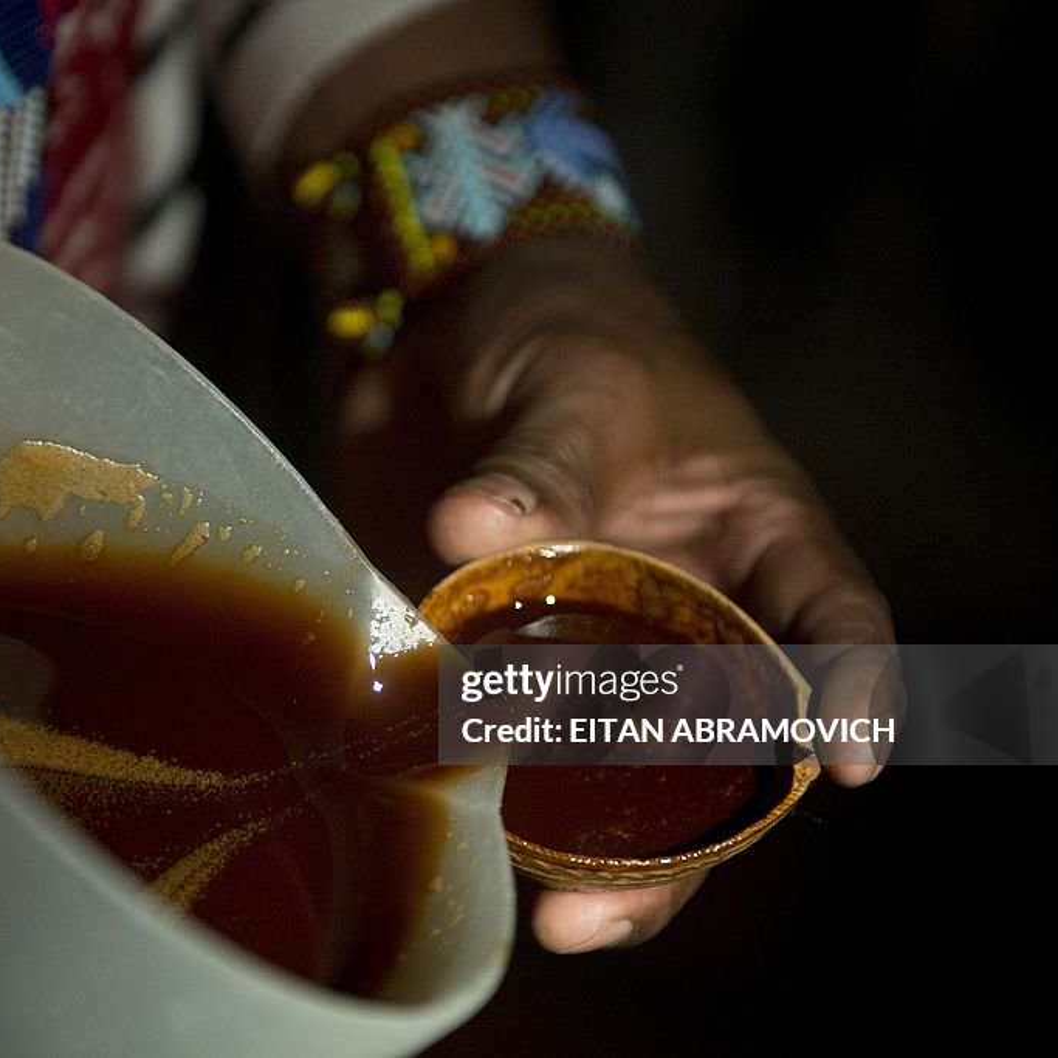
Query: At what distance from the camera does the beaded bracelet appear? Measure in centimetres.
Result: 41.5 cm
